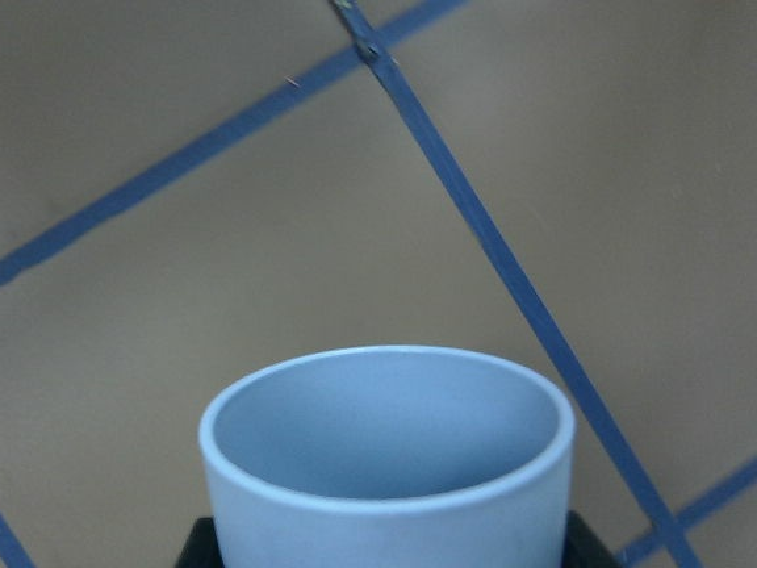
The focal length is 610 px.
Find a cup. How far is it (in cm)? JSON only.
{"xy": [390, 480], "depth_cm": 18.6}
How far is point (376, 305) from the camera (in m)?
0.26
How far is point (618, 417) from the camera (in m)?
0.27
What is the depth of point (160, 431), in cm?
25.7
